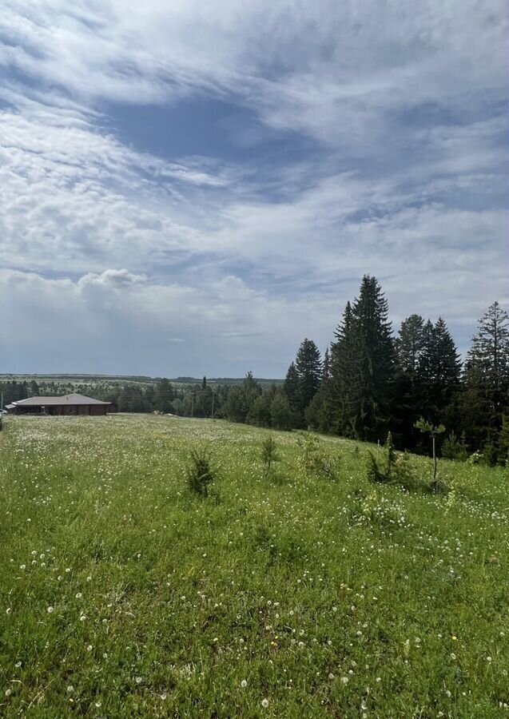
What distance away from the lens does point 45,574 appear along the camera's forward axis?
5.69 m

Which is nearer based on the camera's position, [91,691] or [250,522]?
[91,691]

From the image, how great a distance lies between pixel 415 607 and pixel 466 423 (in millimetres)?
42671

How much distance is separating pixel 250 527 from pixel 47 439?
16.5 metres

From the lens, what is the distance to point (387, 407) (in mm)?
46156

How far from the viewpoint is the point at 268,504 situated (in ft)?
29.5

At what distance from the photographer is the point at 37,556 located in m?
6.23

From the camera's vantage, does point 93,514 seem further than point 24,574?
Yes

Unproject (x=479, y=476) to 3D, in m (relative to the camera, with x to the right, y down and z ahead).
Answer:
(8.15, 4.23, 14.16)

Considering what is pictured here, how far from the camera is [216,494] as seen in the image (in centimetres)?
937

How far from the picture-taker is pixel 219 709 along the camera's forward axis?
3.94 m

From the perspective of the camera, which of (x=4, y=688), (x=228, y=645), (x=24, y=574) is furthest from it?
(x=24, y=574)

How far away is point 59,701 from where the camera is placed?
388 cm

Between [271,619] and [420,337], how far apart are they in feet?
172

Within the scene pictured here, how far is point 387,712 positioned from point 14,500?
26.6ft

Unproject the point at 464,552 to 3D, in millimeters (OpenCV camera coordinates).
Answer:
(3944, 3622, 7352)

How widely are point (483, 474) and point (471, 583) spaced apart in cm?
969

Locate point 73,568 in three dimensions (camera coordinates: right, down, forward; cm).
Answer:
(-277, 320, 600)

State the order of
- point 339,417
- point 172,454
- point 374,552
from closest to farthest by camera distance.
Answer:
point 374,552 → point 172,454 → point 339,417

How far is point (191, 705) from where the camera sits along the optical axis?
3977 millimetres

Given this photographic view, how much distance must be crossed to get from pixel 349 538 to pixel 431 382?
4771 cm

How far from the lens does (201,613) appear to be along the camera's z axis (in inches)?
206

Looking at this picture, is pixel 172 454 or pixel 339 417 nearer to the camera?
pixel 172 454
